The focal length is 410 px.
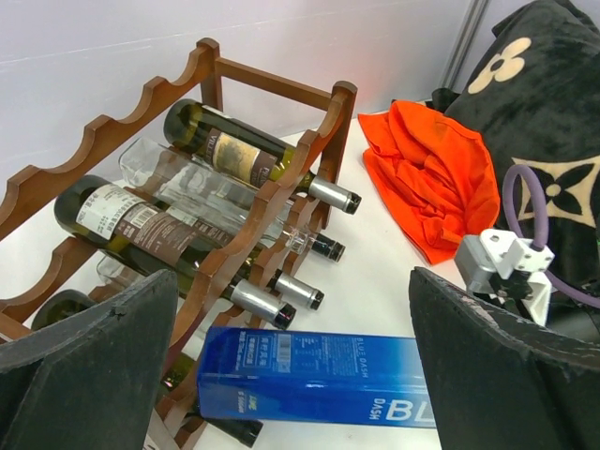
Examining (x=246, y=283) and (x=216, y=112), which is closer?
(x=246, y=283)

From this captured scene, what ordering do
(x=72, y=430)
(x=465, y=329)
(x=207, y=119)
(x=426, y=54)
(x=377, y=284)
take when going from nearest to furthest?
(x=72, y=430) < (x=465, y=329) < (x=207, y=119) < (x=377, y=284) < (x=426, y=54)

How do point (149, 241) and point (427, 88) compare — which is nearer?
point (149, 241)

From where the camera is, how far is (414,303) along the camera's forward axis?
0.140m

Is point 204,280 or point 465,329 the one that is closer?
point 465,329

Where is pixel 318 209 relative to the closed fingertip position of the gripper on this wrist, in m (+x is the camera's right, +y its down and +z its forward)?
(0.033, -0.045, 0.520)

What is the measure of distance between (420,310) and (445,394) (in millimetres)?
28

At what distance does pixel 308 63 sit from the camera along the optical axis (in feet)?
2.583

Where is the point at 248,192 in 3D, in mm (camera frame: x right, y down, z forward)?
(-66, -42, 522)

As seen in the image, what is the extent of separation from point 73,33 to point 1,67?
104 mm

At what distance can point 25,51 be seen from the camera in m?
0.537

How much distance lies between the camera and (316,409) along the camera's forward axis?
0.339 metres

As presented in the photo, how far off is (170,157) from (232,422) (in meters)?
0.333

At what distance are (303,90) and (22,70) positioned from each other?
1.282ft

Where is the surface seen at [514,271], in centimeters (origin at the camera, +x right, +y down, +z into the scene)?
(14.3, 3.1, 27.1)

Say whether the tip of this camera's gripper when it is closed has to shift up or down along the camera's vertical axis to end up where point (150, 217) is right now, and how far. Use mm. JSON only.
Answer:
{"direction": "up", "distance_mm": 28}

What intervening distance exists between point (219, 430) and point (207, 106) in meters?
0.427

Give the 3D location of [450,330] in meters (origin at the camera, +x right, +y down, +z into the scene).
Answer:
(0.041, 0.029, 0.110)

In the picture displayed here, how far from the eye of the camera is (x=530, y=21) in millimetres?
715

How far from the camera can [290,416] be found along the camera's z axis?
1.125 ft

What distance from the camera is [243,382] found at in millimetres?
331

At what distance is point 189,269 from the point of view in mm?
422

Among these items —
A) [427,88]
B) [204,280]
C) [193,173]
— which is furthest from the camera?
[427,88]

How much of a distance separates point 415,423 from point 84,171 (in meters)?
0.407

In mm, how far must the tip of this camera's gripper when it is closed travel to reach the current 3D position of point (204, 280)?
189

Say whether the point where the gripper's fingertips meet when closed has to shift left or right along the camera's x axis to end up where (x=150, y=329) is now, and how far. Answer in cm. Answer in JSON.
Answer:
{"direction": "left", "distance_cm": 4.1}

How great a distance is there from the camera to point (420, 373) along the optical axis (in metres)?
0.347
